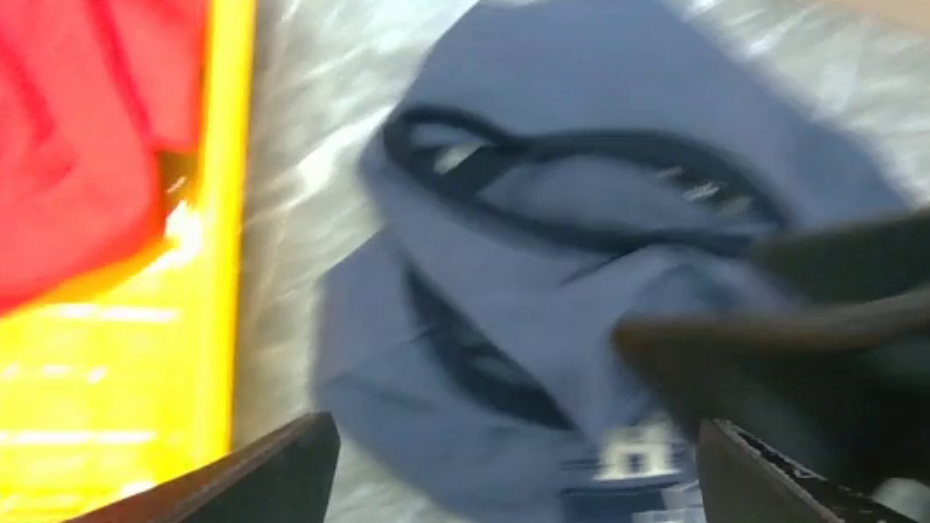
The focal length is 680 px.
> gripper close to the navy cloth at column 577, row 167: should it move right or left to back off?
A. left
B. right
A
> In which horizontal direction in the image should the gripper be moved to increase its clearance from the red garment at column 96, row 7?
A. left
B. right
B
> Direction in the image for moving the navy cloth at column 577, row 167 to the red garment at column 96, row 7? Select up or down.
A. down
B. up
B
